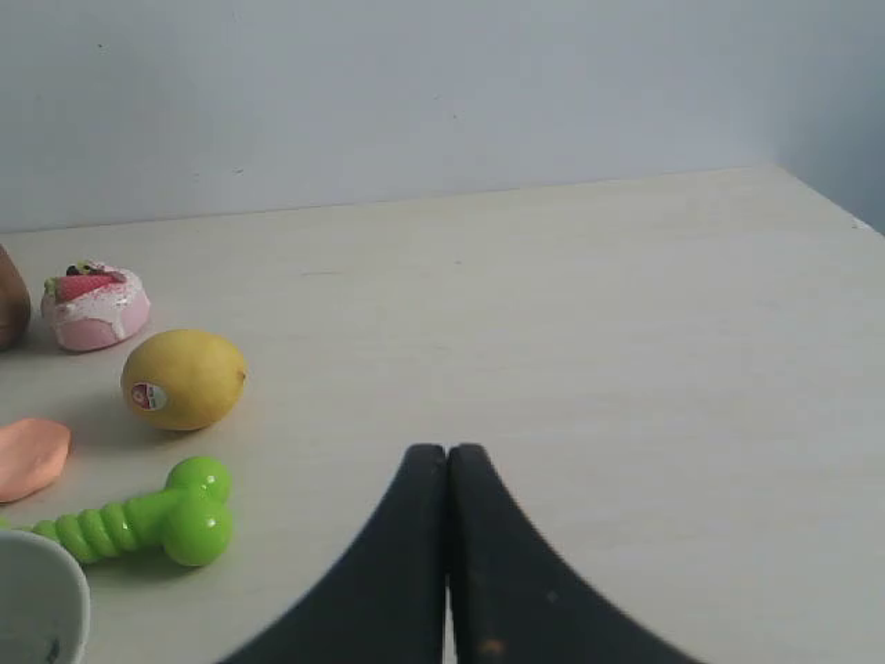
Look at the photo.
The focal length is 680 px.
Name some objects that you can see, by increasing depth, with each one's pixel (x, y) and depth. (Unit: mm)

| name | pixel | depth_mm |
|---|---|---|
| green toy bone | [191, 520] | 320 |
| yellow lemon | [183, 379] | 379 |
| orange plastic object | [33, 453] | 390 |
| pink cake | [94, 306] | 475 |

